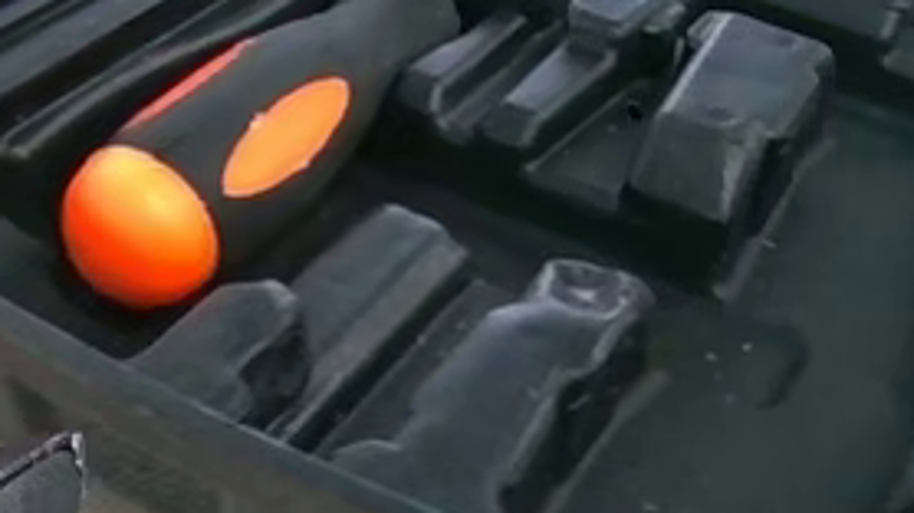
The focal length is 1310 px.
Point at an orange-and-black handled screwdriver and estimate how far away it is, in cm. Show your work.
Position in the image: (208, 172)
Edges: (213, 60), (313, 194)
Apparent size = √((313 - 213)² + (194 - 60)²) = 167 px
Real size ≈ 2.3 cm
Depth = focal length × real size / apparent size = 1310 × 2.3 / 167 = 18.0 cm
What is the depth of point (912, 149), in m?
0.224
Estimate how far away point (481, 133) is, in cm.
19.5
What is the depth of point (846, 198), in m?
0.212
